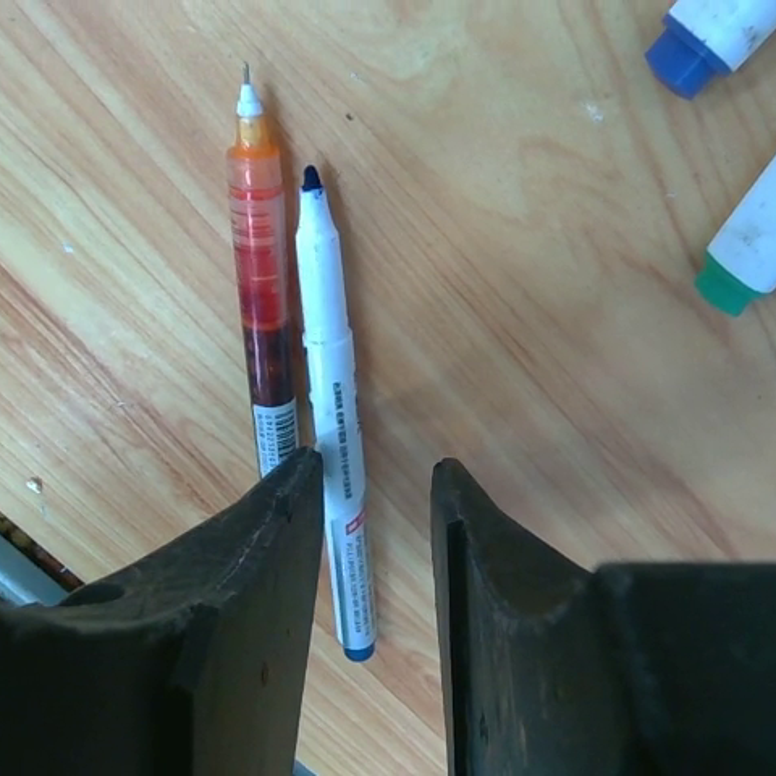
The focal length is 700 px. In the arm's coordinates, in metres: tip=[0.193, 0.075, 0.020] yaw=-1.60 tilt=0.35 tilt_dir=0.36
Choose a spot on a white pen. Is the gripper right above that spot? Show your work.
White pen: at (330, 356)
Where the gripper would land: (382, 441)
Gap right in the image ~ -0.008 m
Gap up in the image ~ 0.026 m
Image right, in the arm's axes = (cos(yaw), sin(yaw)) = (cos(-1.60), sin(-1.60)) = (-0.029, -1.000)
Image up, in the arm's axes = (-sin(yaw), cos(yaw)) = (1.000, -0.029)
Move = gap right * image right + gap up * image up = -0.008 * (-0.029, -1.000) + 0.026 * (1.000, -0.029) = (0.026, 0.007) m
Target = tip + move = (0.193, 0.075) + (0.026, 0.007) = (0.219, 0.082) m
Distance to move = sqrt(0.026**2 + 0.007**2) = 0.027 m
Lined up (within 0.02 m)? 0.027 >= 0.02, so no
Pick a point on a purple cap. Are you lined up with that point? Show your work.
Purple cap: at (683, 60)
Where the gripper would land: (382, 441)
Gap right in the image ~ 0.049 m
Gap up in the image ~ 0.080 m
Image right, in the arm's axes = (cos(yaw), sin(yaw)) = (cos(-1.60), sin(-1.60)) = (-0.029, -1.000)
Image up, in the arm's axes = (-sin(yaw), cos(yaw)) = (1.000, -0.029)
Move = gap right * image right + gap up * image up = 0.049 * (-0.029, -1.000) + 0.080 * (1.000, -0.029) = (0.079, -0.051) m
Target = tip + move = (0.193, 0.075) + (0.079, -0.051) = (0.272, 0.024) m
Distance to move = sqrt(0.079**2 + (-0.051)**2) = 0.094 m
Lined up (within 0.02 m)? 0.094 >= 0.02, so no
